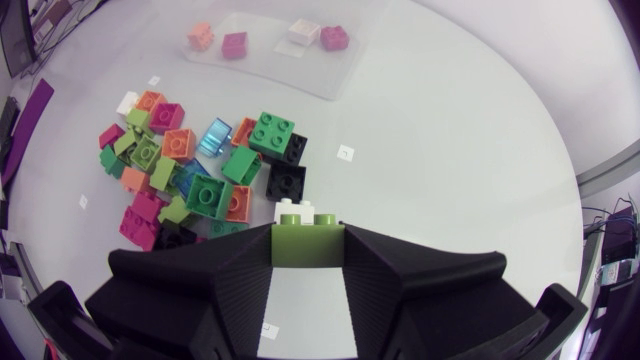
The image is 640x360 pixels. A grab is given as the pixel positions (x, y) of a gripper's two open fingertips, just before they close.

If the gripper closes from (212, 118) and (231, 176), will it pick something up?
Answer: No

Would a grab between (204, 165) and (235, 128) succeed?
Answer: Yes

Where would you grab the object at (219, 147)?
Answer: [[194, 173], [245, 120]]

